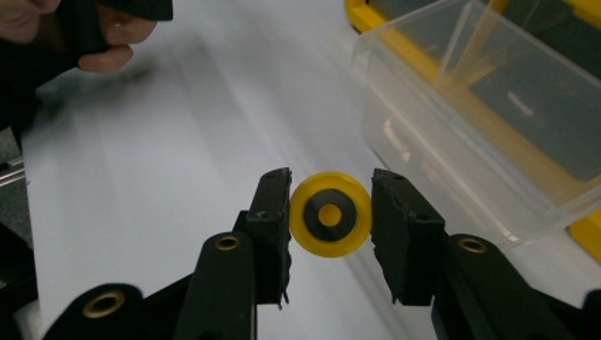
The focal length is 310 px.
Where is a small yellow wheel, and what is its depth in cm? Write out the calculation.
Position in the image: (330, 201)
Edge pixels: (330, 172), (330, 257)
Size in the image = 257 - 172 = 85 px
Actual size: about 2.4 cm
Distance from the camera = focal length * actual size / size in the image = 310 * 2.4 / 85 = 8.8 cm
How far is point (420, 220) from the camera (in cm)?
6.5
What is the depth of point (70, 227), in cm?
22.1
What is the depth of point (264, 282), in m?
0.068
